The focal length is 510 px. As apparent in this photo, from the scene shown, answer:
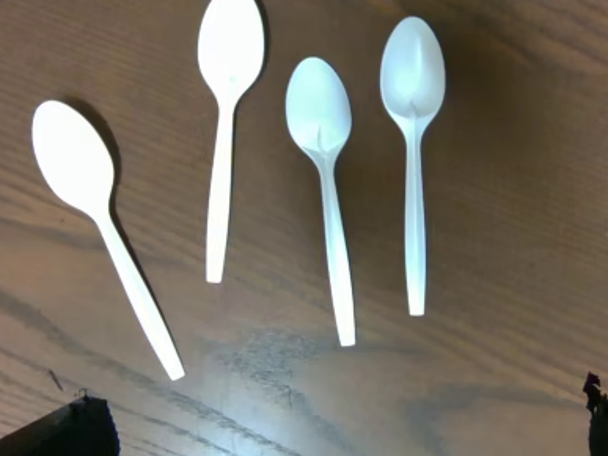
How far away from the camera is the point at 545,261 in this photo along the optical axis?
28.4 centimetres

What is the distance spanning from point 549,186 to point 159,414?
0.258 metres

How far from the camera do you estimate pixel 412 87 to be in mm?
290

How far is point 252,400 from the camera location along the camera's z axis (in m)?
0.285

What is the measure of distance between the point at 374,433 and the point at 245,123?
0.191m

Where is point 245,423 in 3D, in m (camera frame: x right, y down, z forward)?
(-0.032, 0.109, 0.284)

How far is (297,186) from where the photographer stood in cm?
29.6

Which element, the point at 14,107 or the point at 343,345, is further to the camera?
the point at 14,107

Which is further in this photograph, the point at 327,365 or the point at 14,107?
the point at 14,107

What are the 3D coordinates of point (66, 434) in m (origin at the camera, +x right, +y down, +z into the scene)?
(-0.038, 0.033, 0.083)

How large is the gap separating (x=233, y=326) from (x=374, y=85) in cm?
16.1

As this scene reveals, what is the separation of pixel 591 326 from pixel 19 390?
12.83 inches

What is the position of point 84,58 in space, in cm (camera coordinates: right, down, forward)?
(-12.7, -9.8, 31.1)

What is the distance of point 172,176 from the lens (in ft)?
0.987

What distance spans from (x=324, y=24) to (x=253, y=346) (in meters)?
0.192

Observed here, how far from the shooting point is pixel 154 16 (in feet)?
1.023

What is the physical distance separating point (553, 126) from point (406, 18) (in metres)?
0.109

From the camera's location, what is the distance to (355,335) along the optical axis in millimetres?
286

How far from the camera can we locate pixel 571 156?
0.951 ft

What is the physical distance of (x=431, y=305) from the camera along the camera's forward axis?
285mm
